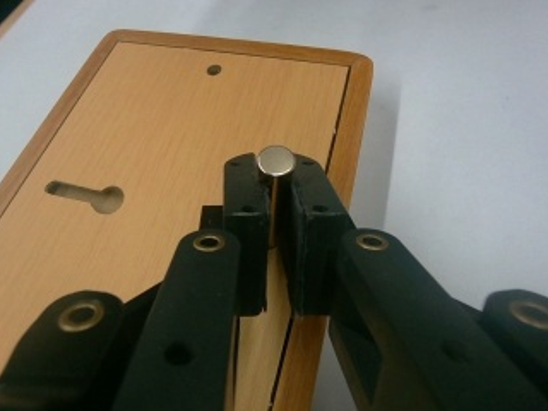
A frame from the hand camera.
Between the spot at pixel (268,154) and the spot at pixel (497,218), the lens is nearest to the spot at pixel (268,154).
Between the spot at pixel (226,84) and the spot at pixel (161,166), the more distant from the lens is the spot at pixel (226,84).
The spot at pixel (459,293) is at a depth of 119 millimeters.
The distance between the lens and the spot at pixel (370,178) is 150 millimeters.
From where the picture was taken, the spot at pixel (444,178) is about 141 millimeters away.
